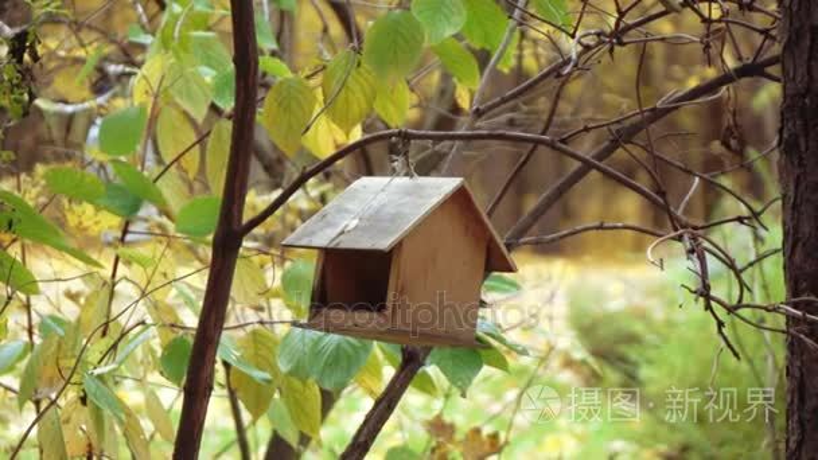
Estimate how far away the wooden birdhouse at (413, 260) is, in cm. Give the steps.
Opposite edges: (282, 244), (503, 244)
Actual size ≈ 31.5 cm
Size in the image = 503 − 282 = 221 px
Focal length ≈ 4900 px
Distance = focal length × actual size / size in the image = 4900 × 31.5 / 221 = 698.4 cm
